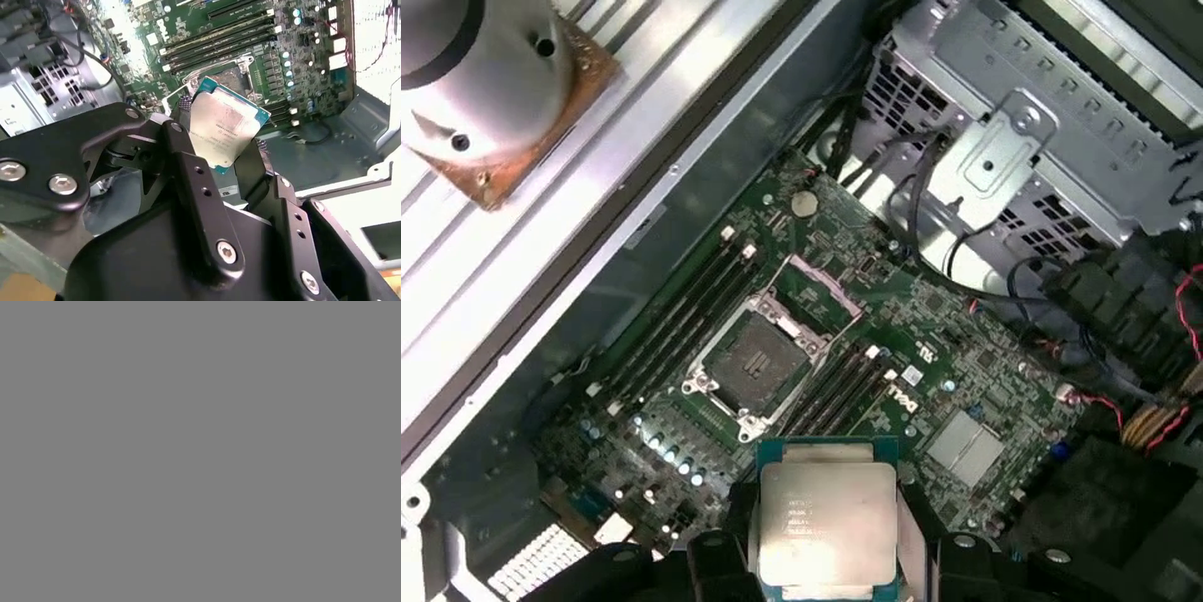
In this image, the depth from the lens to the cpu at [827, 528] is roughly 5.9 inches.
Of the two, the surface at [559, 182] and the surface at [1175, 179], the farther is the surface at [559, 182].
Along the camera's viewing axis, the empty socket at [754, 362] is 14.5 inches out.
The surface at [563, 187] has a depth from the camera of 15.5 inches.
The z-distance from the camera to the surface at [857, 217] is 14.9 inches.
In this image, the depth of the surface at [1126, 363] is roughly 13.1 inches.
